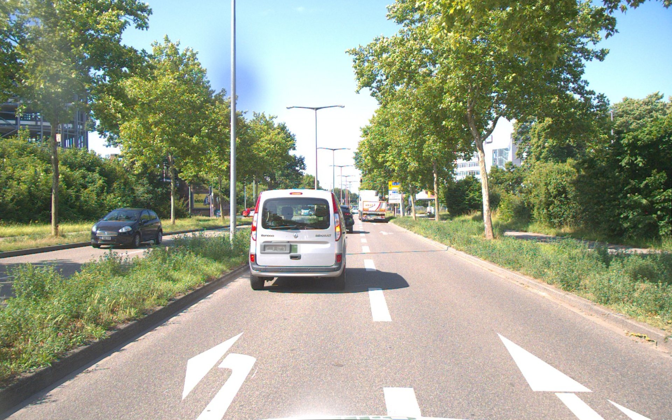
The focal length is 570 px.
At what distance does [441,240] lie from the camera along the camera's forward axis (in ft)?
76.9

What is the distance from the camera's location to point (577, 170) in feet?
98.1

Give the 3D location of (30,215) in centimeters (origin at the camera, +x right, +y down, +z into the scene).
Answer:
(-2194, 59, 3994)

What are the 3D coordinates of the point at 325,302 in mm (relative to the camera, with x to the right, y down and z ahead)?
(-255, 1470, 9125)

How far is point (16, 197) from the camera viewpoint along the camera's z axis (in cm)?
3881

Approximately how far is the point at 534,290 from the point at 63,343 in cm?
780

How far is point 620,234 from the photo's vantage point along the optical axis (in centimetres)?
2497

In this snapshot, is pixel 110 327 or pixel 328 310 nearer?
pixel 110 327

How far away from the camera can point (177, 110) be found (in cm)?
3574

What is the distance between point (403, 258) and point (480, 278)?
4.71 meters

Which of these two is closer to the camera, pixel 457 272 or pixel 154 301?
pixel 154 301

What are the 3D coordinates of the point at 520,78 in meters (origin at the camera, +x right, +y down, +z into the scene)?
(6.03, -4.09, 18.99)

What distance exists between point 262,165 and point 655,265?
6164 centimetres

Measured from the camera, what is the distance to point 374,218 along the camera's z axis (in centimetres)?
6041

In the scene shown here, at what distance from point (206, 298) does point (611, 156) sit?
2115cm

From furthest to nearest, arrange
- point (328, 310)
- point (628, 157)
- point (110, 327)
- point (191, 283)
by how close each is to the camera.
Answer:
1. point (628, 157)
2. point (191, 283)
3. point (328, 310)
4. point (110, 327)

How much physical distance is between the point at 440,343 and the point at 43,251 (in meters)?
17.1

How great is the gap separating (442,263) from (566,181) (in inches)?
810

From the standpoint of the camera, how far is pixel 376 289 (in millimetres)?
10299

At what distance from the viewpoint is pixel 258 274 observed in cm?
929

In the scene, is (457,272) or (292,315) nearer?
(292,315)

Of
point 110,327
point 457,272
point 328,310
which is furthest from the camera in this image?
point 457,272

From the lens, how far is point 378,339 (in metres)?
6.51
